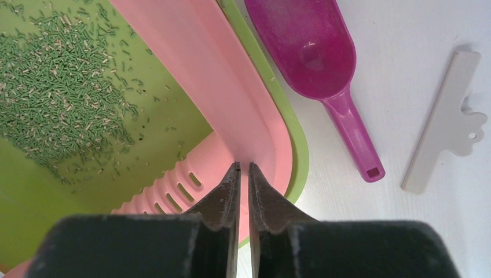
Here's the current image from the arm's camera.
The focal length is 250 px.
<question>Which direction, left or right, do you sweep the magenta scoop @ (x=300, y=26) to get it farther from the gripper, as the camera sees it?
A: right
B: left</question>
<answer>A</answer>
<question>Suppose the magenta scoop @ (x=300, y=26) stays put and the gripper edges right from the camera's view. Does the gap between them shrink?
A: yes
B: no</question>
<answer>A</answer>
